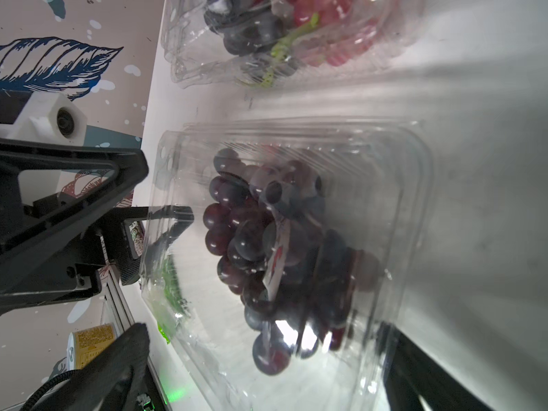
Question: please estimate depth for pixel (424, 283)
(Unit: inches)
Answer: Around 4.6 inches

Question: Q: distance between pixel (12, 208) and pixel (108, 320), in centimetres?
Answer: Around 49.1 centimetres

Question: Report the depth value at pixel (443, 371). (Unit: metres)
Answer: Around 0.072 metres

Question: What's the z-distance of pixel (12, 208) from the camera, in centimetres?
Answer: Around 9.9 centimetres

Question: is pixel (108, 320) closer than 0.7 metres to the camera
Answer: Yep

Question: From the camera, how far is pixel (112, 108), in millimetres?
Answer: Around 419 millimetres

